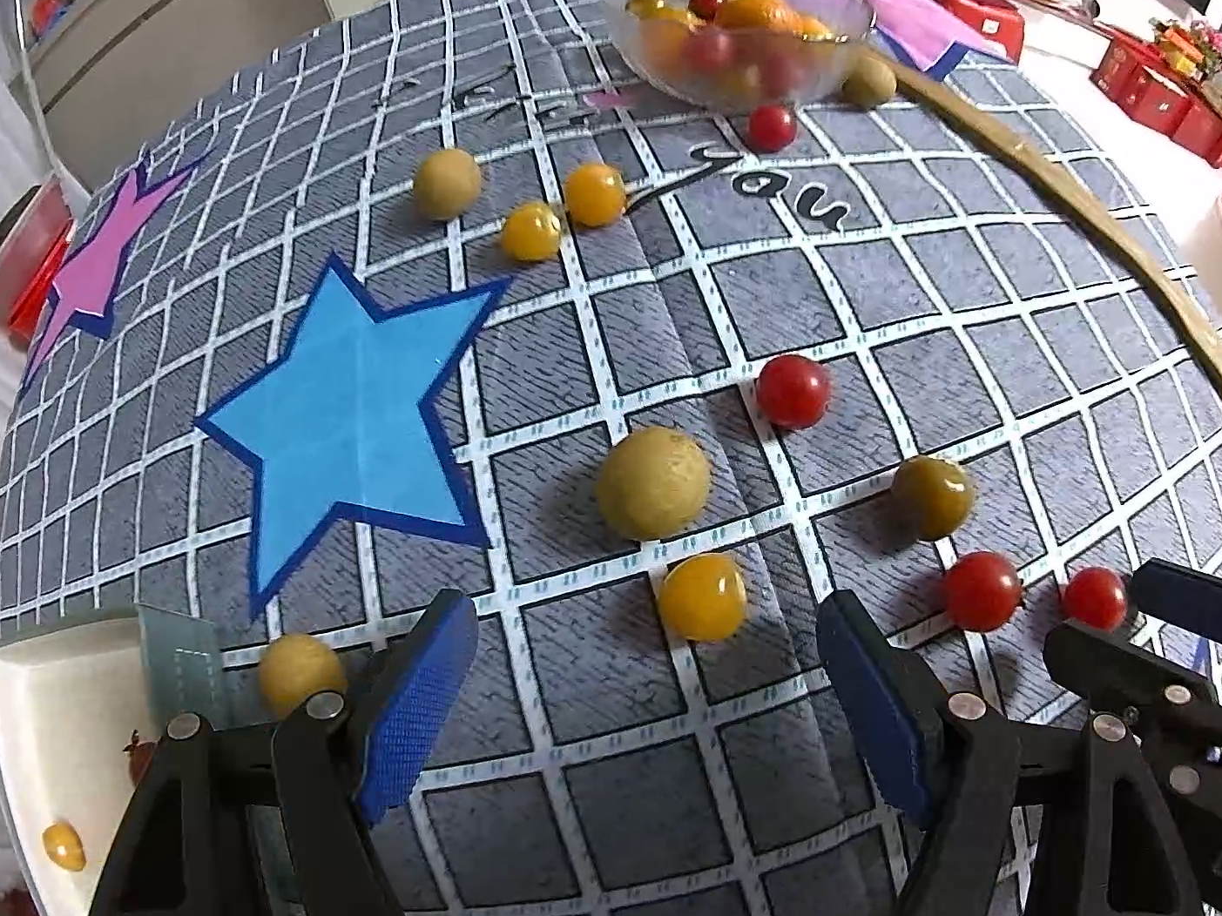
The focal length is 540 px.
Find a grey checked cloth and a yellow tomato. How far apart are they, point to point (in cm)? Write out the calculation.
Grey checked cloth: pixel (728, 799), depth ≈ 11.0 cm
Yellow tomato: pixel (704, 596), depth ≈ 11.3 cm
Offset across the image ≈ 5.3 cm
Depth offset = 11.3 - 11.0 = 0.3 cm
Straight-line distance = √(offset across the image² + depth offset²) = √(5.3² + 0.3²) = 5.3 cm
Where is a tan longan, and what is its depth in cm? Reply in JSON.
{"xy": [654, 481], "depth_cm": 11.8}
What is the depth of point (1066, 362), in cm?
15.1
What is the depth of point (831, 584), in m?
0.127
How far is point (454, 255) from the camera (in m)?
0.173
